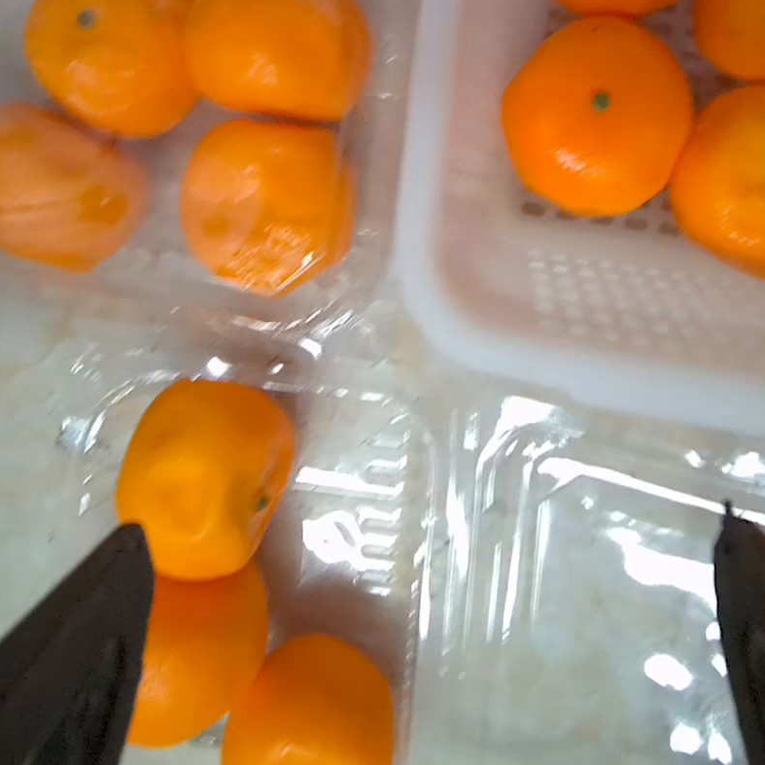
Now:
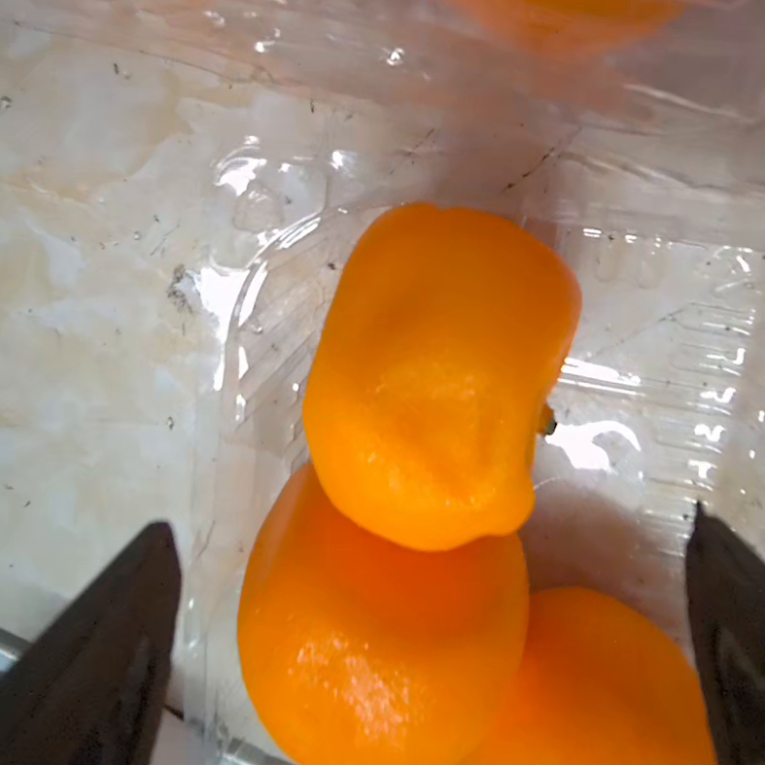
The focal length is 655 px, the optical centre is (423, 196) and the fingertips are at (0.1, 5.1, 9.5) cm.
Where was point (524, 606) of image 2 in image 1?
[261, 631]
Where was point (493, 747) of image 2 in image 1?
[239, 725]
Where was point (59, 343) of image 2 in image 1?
out of view
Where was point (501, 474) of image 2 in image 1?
[211, 522]
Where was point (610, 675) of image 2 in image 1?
[319, 679]
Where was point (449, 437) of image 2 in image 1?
[184, 502]
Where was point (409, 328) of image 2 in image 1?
[170, 442]
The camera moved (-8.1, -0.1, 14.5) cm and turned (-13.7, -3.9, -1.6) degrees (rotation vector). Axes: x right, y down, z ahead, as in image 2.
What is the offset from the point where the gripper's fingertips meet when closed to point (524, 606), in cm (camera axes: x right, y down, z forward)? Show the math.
Match in image 1: (261, 631)
Lens distortion: small
Corrected for the turn = (261, 631) rotated by (13.7, 3.9, 1.6) degrees = (315, 426)
Disparity in x = 315 - 524 = -209 px
Pixels from centre = 315 - 423 = -108 px
Depth = (focal length × move right - pixels from centre × move ahead) / disparity = (655 × (-8.1) - (-108) × 14.5) / (-209) = (-5305.5 - (-1566)) / (-209) = -3739.5 / (-209) = 17.9 cm
Right of the camera ≈ 2.7 cm
Down from the camera ≈ 10.5 cm
From the fingertips = (right, down, depth) - fingertips = (2.7, 10.5, 17.9) - (0.1, 5.1, 9.5) = (2.6, 5.4, 8.4) cm
Between the fingers? no
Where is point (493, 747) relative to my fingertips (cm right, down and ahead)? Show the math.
Match in image 1: (239, 725)
Lens distortion: small
Corrected for the turn = (239, 725) rotated by (13.7, 3.9, 1.6) degrees = (298, 495)
Disparity in y = 495 - 747 = -252 px
Pixels from centre = 495 - 196 = 299 px
Depth = (focal length × move down - pixels from centre × move ahead) / disparity = (655 × (-0.1) - 299 × 14.5) / (-252) = (-65.5 - 4335.5) / (-252) = -4401 / (-252) = 17.5 cm
Right of the camera ≈ 1.8 cm
Down from the camera ≈ 13.8 cm
From the fingertips = (right, down, depth) - fingertips = (1.8, 13.8, 17.5) - (0.1, 5.1, 9.5) = (1.7, 8.7, 8.0) cm
Between the fingers? no
